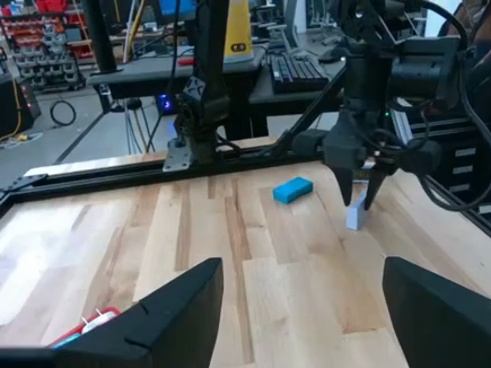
- approach-axis distance from the jaw tips to the block seen at [354, 217]: 36.5 cm
